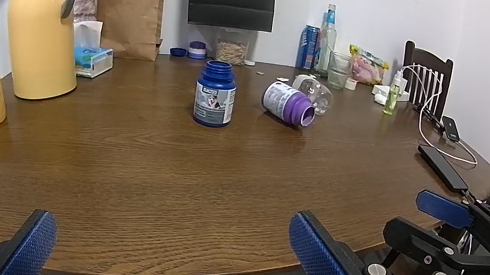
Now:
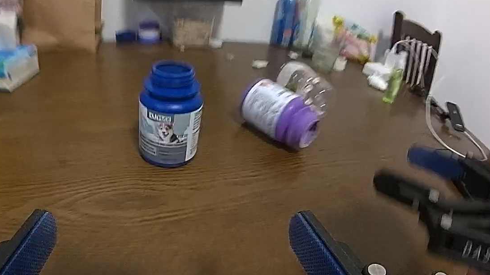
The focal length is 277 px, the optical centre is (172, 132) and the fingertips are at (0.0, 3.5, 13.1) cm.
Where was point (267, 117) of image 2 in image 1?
[278, 103]
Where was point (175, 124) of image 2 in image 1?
[219, 95]
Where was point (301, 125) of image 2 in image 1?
[300, 109]
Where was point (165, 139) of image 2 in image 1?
[211, 105]
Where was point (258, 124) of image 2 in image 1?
[273, 109]
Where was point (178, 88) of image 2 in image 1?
[221, 74]
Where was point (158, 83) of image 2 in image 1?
[209, 70]
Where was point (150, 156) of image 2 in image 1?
[200, 118]
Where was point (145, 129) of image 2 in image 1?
[199, 99]
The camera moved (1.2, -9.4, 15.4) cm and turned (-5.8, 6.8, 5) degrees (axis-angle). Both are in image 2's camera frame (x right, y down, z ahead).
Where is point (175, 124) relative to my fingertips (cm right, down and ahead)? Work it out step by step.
Same point in image 1: (219, 95)
Lens distortion: small
With the camera's turn undone = (219, 95) rotated by (5.8, -6.8, -5) degrees = (182, 64)
Parallax in y = 64 − 124 = -60 px
Pixels from centre = 64 − 132 = -68 px
Depth = (focal length × move down − pixels from centre × move ahead) ÷ parallax = (277 × (-9.4) − (-68) × 15.4) ÷ (-60) = (-2603.8 − (-1047.2)) ÷ (-60) = -1556.6 ÷ (-60) = 25.9 cm
Right of the camera = (x − centre x) × depth ÷ focal length = (175 − 172) × 25.9 ÷ 277 = 0.3 cm
Down from the camera = (y − centre y) × depth ÷ focal length = (124 − 132) × 25.9 ÷ 277 = -0.7 cm
From the fingertips = (right, down, depth) − fingertips = (0.3, -0.7, 25.9) − (0.0, 3.5, 13.1) = (0.3, -4.2, 12.8) cm
Between the fingers? no
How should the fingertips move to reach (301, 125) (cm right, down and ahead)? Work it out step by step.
Same point in image 1: (300, 109)
Lens distortion: too large to triangulate
Depth by eye ≈ 29.1 cm
Right of the camera ≈ 14.7 cm
Down from the camera ≈ -0.7 cm
From the fingertips = (right, down, depth) − fingertips = (14.7, -0.7, 29.1) − (0.0, 3.5, 13.1) = (14.7, -4.2, 16.0) cm
Between the fingers? no
